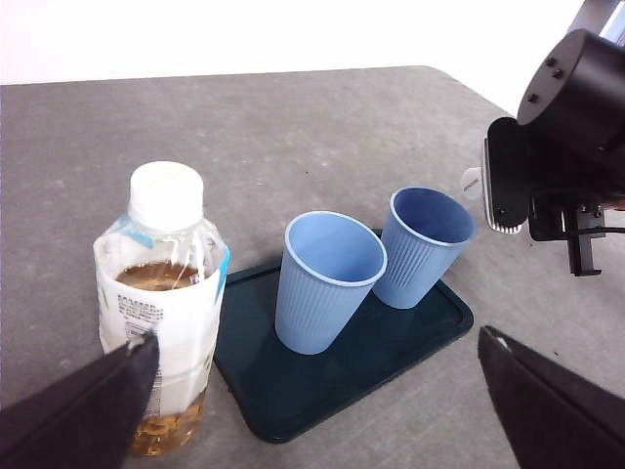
Prompt: how far ahead of the gripper tips is the pale tea bottle along its axis
Response: Roughly 7.5 cm ahead of the tips.

Prompt: What's the lateral misalignment of the pale tea bottle relative to the jaws?
Response: For the pale tea bottle: 7.4 cm to the left.

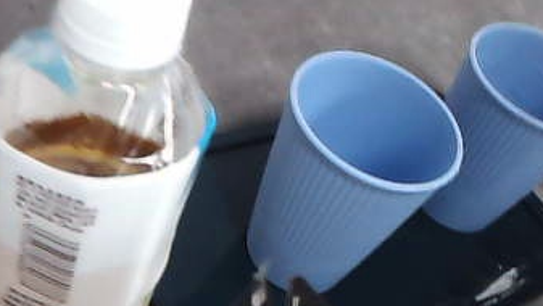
Prompt: how far ahead of the gripper tips is the pale tea bottle along its axis
Response: Roughly 6.0 cm ahead of the tips.

Prompt: What's the lateral misalignment of the pale tea bottle relative to the jaws?
Response: For the pale tea bottle: 5.0 cm to the left.

